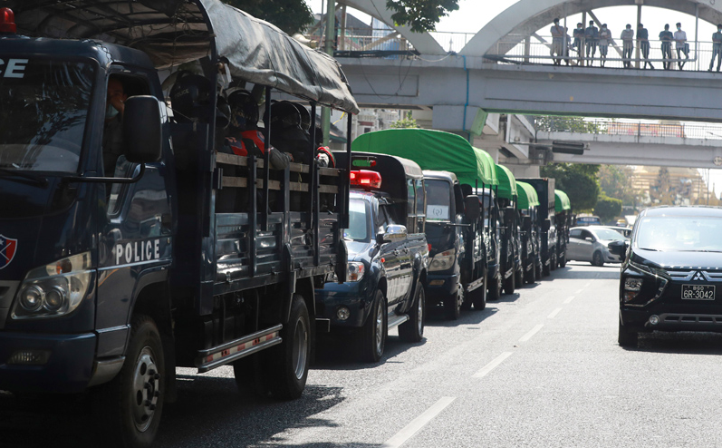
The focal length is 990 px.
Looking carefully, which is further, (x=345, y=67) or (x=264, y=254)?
(x=345, y=67)

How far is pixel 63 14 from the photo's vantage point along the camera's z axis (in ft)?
23.6

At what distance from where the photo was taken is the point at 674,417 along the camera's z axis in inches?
303

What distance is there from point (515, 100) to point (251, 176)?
25459 millimetres

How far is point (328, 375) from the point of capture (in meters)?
9.68

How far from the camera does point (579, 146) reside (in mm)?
54675

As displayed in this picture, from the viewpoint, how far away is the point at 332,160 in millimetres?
9419

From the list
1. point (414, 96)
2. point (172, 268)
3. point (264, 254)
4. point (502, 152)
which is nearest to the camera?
point (172, 268)

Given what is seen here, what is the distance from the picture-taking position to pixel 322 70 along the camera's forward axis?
8596mm

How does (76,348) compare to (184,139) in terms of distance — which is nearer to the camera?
(76,348)

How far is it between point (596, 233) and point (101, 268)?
37.2 meters

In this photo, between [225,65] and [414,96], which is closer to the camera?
[225,65]

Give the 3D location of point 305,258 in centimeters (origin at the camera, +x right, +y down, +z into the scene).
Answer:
(-47, 30, 844)

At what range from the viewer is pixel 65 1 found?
682cm

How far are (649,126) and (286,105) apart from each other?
51977mm

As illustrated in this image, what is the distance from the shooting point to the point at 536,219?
99.8 feet

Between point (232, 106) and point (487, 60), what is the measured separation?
24745mm

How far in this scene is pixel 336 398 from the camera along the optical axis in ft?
27.5

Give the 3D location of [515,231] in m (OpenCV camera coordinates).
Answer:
(3.74, 0.19, 23.82)

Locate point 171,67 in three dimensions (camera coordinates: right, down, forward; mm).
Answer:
(-1635, -1350, 8512)

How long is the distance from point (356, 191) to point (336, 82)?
9.88 feet

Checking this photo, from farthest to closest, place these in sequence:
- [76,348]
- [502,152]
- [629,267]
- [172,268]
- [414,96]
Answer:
[502,152]
[414,96]
[629,267]
[172,268]
[76,348]

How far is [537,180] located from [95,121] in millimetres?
27467
